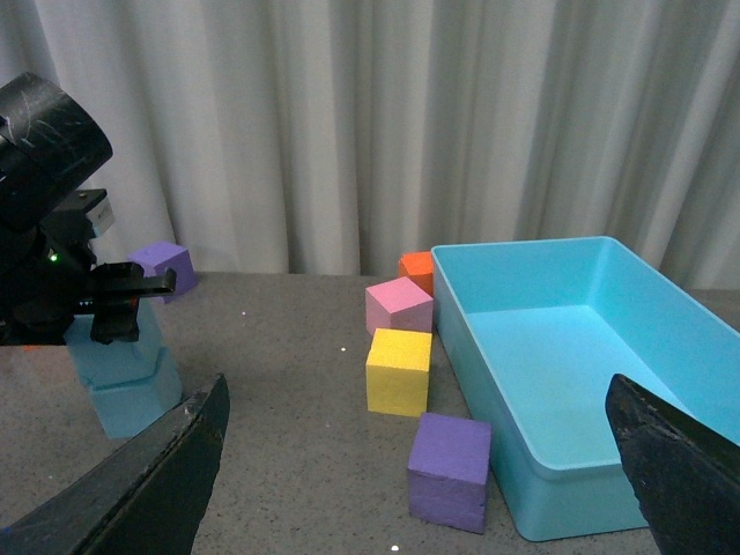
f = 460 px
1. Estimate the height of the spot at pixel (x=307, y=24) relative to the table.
Roughly 33.0 centimeters
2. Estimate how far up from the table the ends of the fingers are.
Roughly 27.1 centimeters
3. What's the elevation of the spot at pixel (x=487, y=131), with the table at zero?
Roughly 19.6 centimeters
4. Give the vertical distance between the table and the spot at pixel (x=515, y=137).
Roughly 19.7 centimeters
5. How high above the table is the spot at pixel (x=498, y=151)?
Roughly 17.3 centimeters
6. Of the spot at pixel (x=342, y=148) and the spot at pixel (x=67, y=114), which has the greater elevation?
The spot at pixel (x=67, y=114)
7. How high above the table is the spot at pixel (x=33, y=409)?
Roughly 0.0 centimeters
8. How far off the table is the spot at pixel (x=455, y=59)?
Roughly 28.7 centimeters
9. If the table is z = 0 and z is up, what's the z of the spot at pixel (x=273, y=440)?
Roughly 0.0 centimeters
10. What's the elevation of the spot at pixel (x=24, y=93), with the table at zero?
Roughly 30.7 centimeters
